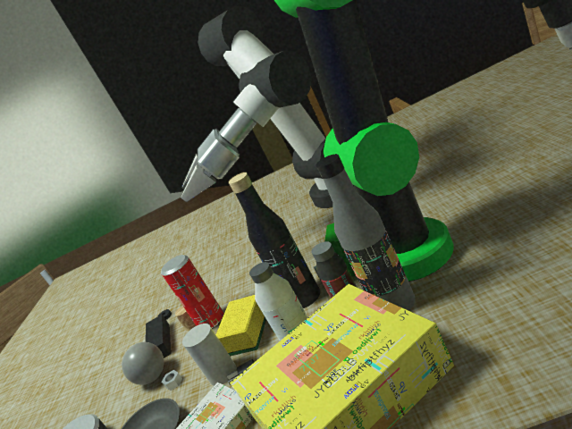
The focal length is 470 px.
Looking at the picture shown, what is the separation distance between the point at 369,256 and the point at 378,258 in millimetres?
12

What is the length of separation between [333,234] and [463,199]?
23.7cm

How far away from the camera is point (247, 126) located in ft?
2.63

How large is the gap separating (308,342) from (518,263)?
0.961 ft

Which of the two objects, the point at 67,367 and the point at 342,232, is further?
the point at 67,367

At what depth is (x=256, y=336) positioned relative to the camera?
712 millimetres

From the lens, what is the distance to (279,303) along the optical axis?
2.067 feet

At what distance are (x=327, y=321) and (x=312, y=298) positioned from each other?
160mm

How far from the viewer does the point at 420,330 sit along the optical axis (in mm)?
504

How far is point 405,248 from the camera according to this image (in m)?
0.69

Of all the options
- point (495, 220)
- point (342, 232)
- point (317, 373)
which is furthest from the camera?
point (495, 220)

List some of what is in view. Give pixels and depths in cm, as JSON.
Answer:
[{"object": "box", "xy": [346, 367], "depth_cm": 50.3}, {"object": "bottle", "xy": [332, 268], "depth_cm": 65.7}, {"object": "block", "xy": [159, 334], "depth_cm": 81.7}, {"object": "cylinder", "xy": [185, 319], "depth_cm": 82.9}]

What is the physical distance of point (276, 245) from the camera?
0.70 m

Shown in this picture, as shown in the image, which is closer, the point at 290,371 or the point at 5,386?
the point at 290,371

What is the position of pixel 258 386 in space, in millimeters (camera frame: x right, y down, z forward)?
(-31, 197, 537)

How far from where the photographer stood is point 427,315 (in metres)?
0.61

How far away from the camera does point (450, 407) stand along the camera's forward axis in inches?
19.18

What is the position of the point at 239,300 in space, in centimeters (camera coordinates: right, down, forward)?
(-7.6, 14.2, 76.9)
